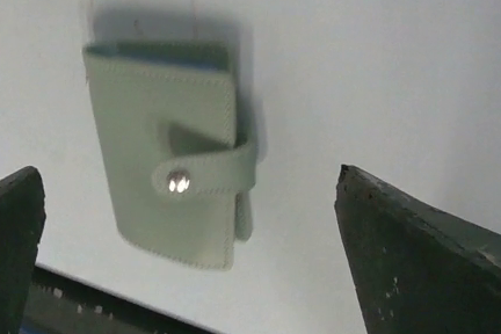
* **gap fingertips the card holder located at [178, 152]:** 8.1 cm
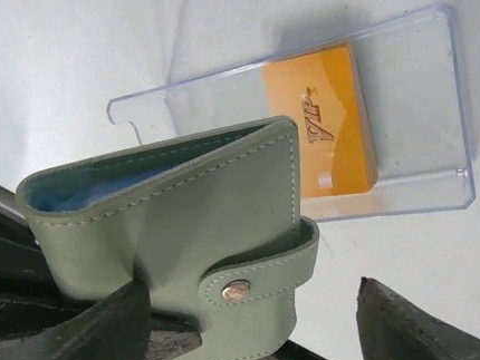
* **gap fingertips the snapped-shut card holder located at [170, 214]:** 3.9 cm
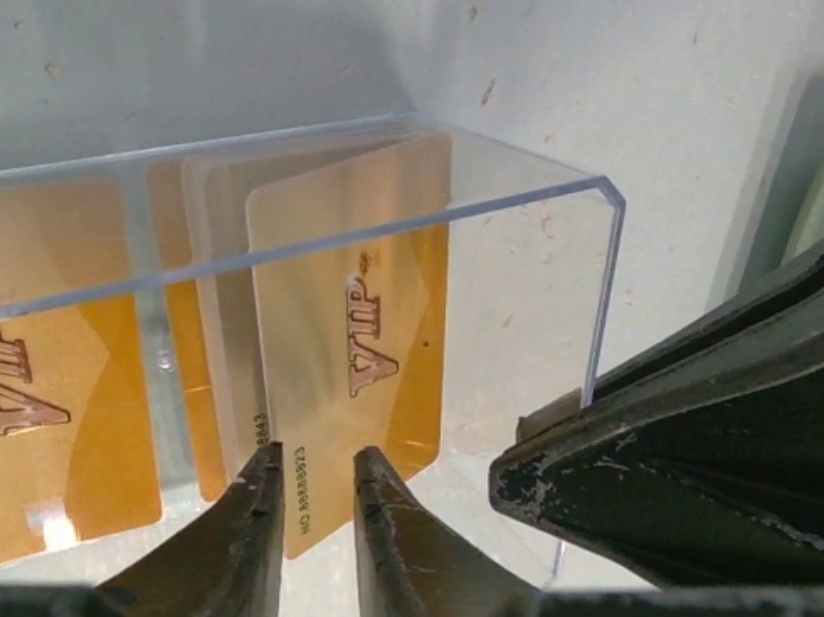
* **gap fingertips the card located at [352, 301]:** 3.5 cm
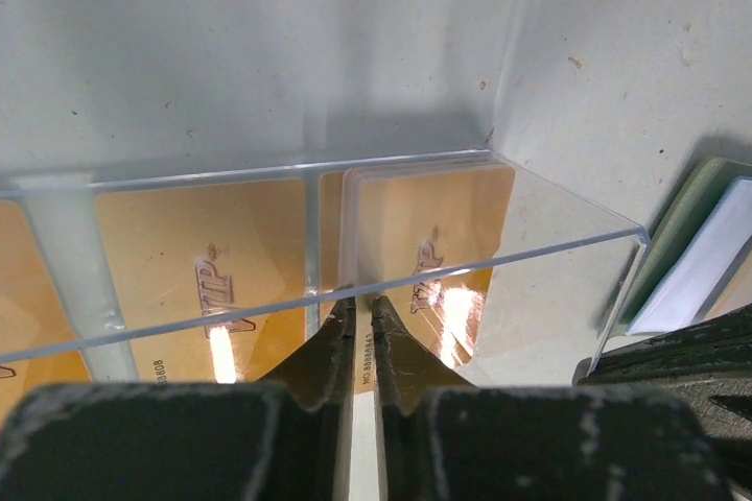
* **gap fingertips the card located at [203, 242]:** 5.5 cm
